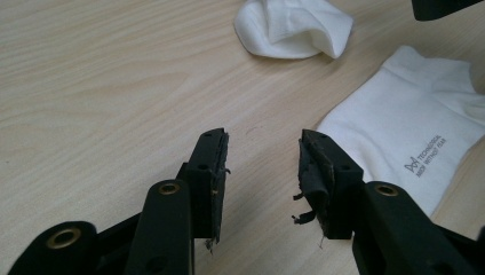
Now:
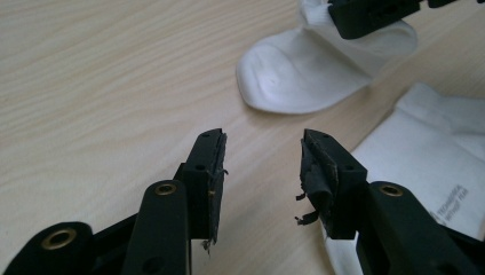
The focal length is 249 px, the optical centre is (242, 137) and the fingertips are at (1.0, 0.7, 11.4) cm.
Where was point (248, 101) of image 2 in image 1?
[253, 51]
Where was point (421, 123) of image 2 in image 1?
[404, 81]
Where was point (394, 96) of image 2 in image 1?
[380, 56]
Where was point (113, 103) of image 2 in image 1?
[110, 54]
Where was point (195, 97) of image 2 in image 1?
[192, 52]
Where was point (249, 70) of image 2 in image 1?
[251, 24]
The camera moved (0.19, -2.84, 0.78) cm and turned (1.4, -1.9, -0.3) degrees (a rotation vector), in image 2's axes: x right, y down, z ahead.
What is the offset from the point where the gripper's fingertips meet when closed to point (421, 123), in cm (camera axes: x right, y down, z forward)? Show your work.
In image 1: (404, 81)
Lens distortion: small
Corrected for the turn = (404, 81) rotated by (-1.4, 1.9, 0.3) degrees = (415, 87)
Shift in y = 87 - 123 = -36 px
Pixels from centre = 87 - 137 = -50 px
Depth = (focal length * move down - pixels from centre * move ahead) / shift = (249 * (-2.84) - (-50) * 0.78) / (-36) = (-707.16 - (-39)) / (-36) = -668.16 / (-36) = 18.6 cm
Right of the camera = (x - centre x) * depth / focal length = (421 - 242) * 18.6 / 249 = 13.4 cm
Down from the camera = (y - centre y) * depth / focal length = (123 - 137) * 18.6 / 249 = -1.0 cm
Offset = (right, down, depth) - fingertips = (13.4, -1.0, 18.6) - (1.0, 0.7, 11.4) = (12.4, -1.7, 7.2) cm
Would the fingertips close on that exact spot? no
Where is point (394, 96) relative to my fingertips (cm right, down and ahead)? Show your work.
In image 1: (380, 56)
Lens distortion: small
Corrected for the turn = (380, 56) rotated by (-1.4, 1.9, 0.3) degrees = (390, 62)
Shift in y = 62 - 96 = -34 px
Pixels from centre = 62 - 137 = -75 px
Depth = (focal length * move down - pixels from centre * move ahead) / shift = (249 * (-2.84) - (-75) * 0.78) / (-34) = (-707.16 - (-58.5)) / (-34) = -648.66 / (-34) = 19.1 cm
Right of the camera = (x - centre x) * depth / focal length = (394 - 242) * 19.1 / 249 = 11.7 cm
Down from the camera = (y - centre y) * depth / focal length = (96 - 137) * 19.1 / 249 = -3.1 cm
Offset = (right, down, depth) - fingertips = (11.7, -3.1, 19.1) - (1.0, 0.7, 11.4) = (10.7, -3.8, 7.7) cm
Would the fingertips close on that exact spot? no
